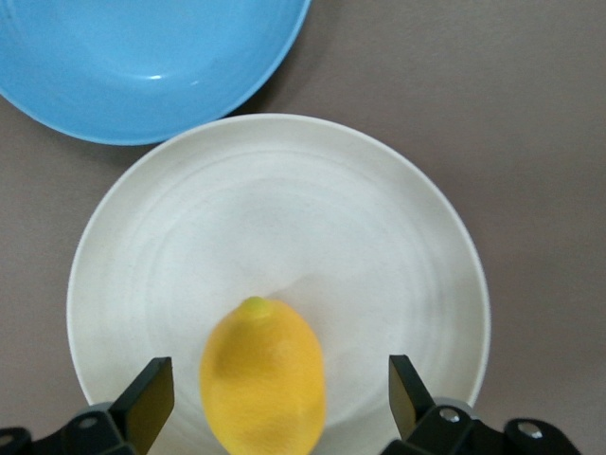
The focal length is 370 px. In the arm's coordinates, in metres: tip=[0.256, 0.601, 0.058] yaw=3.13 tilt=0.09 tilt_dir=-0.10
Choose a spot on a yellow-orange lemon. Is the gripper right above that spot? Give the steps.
Yellow-orange lemon: at (263, 374)
Where the gripper would land: (284, 350)
Offset right in the image ≈ -0.010 m
Offset up in the image ≈ -0.010 m
Image right, in the arm's axes = (cos(yaw), sin(yaw)) = (cos(3.13), sin(3.13)) = (-1.000, 0.012)
Image up, in the arm's axes = (-sin(yaw), cos(yaw)) = (-0.012, -1.000)
Move = offset right · image right + offset up · image up = -0.010 · (-1.000, 0.012) + (-0.010) · (-0.012, -1.000) = (0.010, 0.010) m
Goal = tip + move = (0.256, 0.601) + (0.010, 0.010) = (0.266, 0.611) m
Length of the move = √(0.010² + 0.010²) = 0.014 m
Lined up (within 0.02 m)? 0.014 < 0.02, so yes
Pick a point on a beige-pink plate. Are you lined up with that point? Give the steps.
Beige-pink plate: at (379, 237)
Where the gripper would land: (284, 350)
Offset right in the image ≈ 0.049 m
Offset up in the image ≈ 0.050 m
Image right, in the arm's axes = (cos(yaw), sin(yaw)) = (cos(3.13), sin(3.13)) = (-1.000, 0.012)
Image up, in the arm's axes = (-sin(yaw), cos(yaw)) = (-0.012, -1.000)
Move = offset right · image right + offset up · image up = 0.049 · (-1.000, 0.012) + 0.050 · (-0.012, -1.000) = (-0.050, -0.049) m
Goal = tip + move = (0.256, 0.601) + (-0.050, -0.049) = (0.206, 0.552) m
Length of the move = √((-0.050)² + (-0.049)²) = 0.070 m
Lined up (within 0.02 m)? 0.070 ≥ 0.02, so no
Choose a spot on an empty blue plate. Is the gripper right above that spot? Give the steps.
Empty blue plate: at (142, 57)
Where the gripper would land: (284, 350)
Offset right in the image ≈ -0.087 m
Offset up in the image ≈ 0.156 m
Image right, in the arm's axes = (cos(yaw), sin(yaw)) = (cos(3.13), sin(3.13)) = (-1.000, 0.012)
Image up, in the arm's axes = (-sin(yaw), cos(yaw)) = (-0.012, -1.000)
Move = offset right · image right + offset up · image up = -0.087 · (-1.000, 0.012) + 0.156 · (-0.012, -1.000) = (0.085, -0.157) m
Goal = tip + move = (0.256, 0.601) + (0.085, -0.157) = (0.341, 0.444) m
Length of the move = √(0.085² + (-0.157)²) = 0.179 m
Lined up (within 0.02 m)? 0.179 ≥ 0.02, so no
